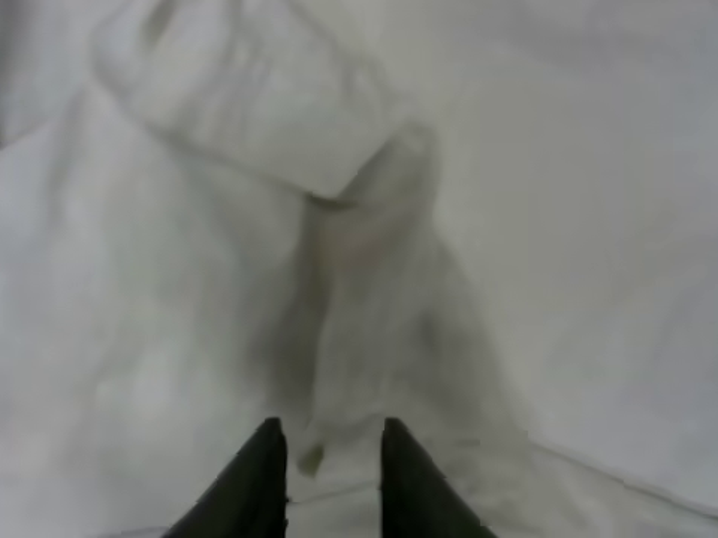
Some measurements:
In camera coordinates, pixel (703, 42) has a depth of 186mm.
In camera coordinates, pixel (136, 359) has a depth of 118mm.
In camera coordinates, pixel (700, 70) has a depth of 189mm.
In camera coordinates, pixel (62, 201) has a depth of 103mm.
